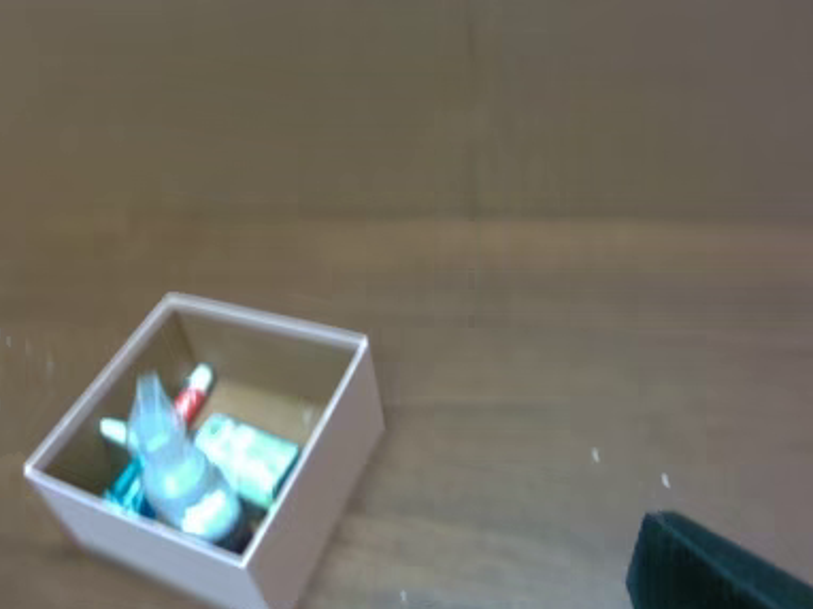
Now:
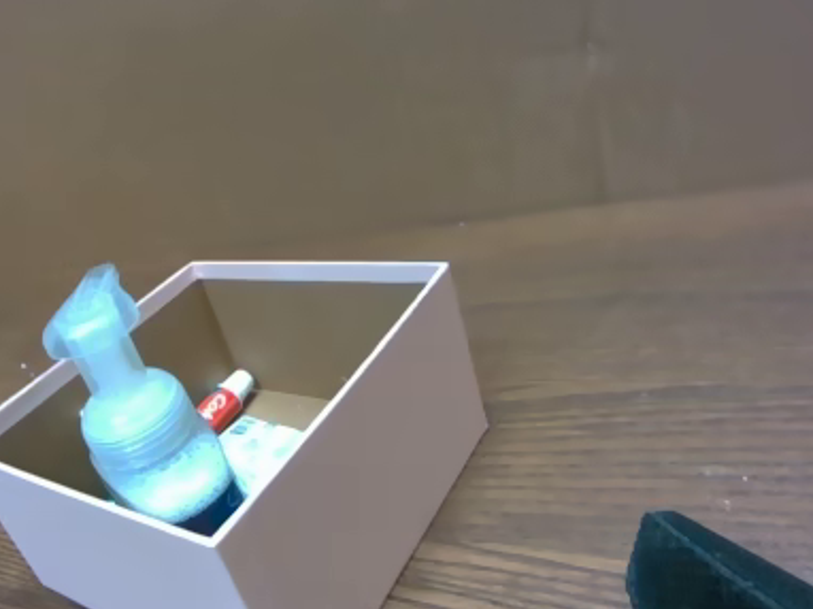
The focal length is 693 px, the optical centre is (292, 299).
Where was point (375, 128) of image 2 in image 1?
[300, 137]
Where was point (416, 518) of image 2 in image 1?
[341, 501]
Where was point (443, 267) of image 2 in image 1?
[365, 340]
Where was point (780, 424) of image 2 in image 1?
[561, 436]
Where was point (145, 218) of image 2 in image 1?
[84, 179]
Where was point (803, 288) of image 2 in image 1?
[594, 324]
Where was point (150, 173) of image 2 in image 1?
[90, 144]
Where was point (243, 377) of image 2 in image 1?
[205, 373]
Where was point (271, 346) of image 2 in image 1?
[229, 351]
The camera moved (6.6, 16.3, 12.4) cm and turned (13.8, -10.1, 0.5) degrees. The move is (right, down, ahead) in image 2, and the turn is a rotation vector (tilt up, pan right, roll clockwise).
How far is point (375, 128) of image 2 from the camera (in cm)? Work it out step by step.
Same point in image 1: (300, 137)
Lens distortion: small
With the camera's turn undone = (300, 137) rotated by (-13.8, 10.1, -0.5) degrees = (422, 305)
Shift in y = 305 − 128 = 177 px
Pixels from centre = 305 − 299 = 6 px
Depth = (focal length × move down − pixels from centre × move ahead) ÷ shift = (693 × 16.3 − 6 × 12.4) ÷ 177 = (11295.9 − 74.4) ÷ 177 = 11221.5 ÷ 177 = 63.4 cm
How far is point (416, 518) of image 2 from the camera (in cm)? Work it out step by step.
Same point in image 1: (341, 501)
Lens distortion: small
With the camera's turn undone = (341, 501) rotated by (-13.8, 10.1, -0.5) degrees = (483, 709)
Shift in y = 709 − 518 = 191 px
Pixels from centre = 709 − 299 = 410 px
Depth = (focal length × move down − pixels from centre × move ahead) ÷ shift = (693 × 16.3 − 410 × 12.4) ÷ 191 = (11295.9 − 5084) ÷ 191 = 6211.9 ÷ 191 = 32.5 cm
